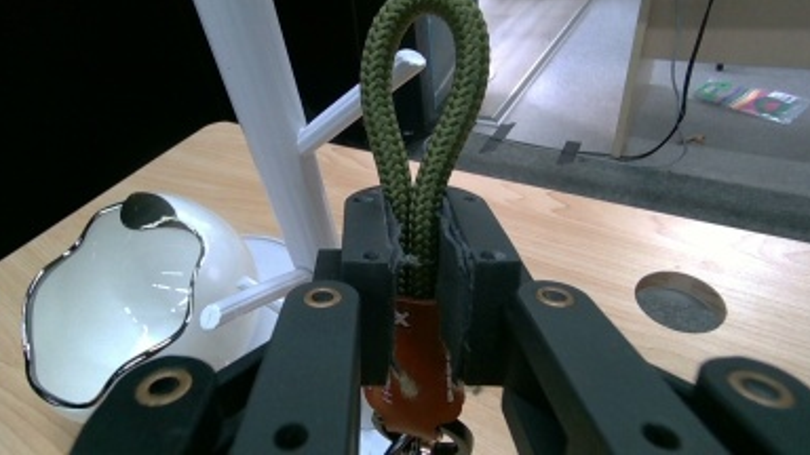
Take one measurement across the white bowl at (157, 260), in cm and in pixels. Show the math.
Physical size ≈ 13.4 cm
Edges: (24, 339), (248, 253)
Size in pixels = √((248 - 24)² + (339 - 253)²) = 240 px
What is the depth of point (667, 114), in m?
1.629
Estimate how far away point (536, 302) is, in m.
0.070
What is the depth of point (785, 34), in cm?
106.3
